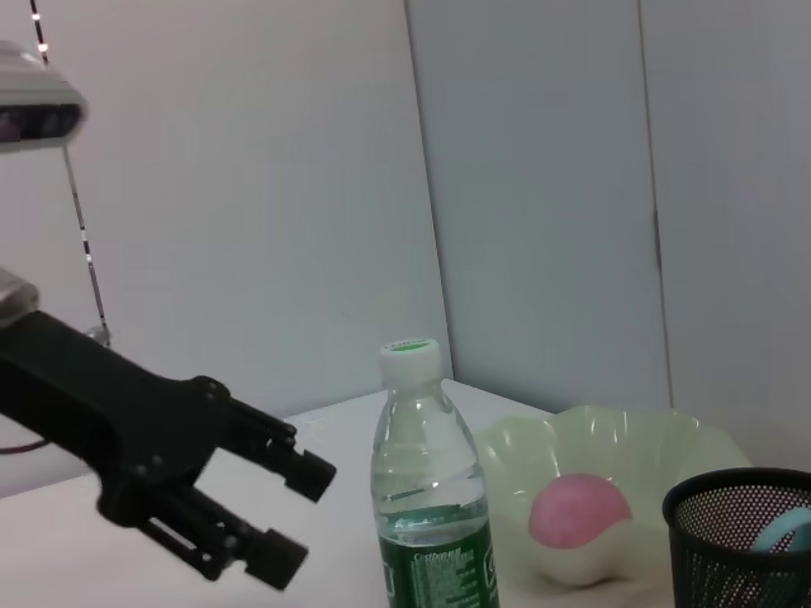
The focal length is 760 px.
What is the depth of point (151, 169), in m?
0.818
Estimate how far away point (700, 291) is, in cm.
60.6
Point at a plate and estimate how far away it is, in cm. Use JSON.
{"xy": [659, 443], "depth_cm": 58.1}
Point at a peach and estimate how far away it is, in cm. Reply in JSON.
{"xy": [579, 511], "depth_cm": 46.5}
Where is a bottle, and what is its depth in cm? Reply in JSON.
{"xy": [431, 508], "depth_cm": 38.0}
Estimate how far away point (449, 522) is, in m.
0.381
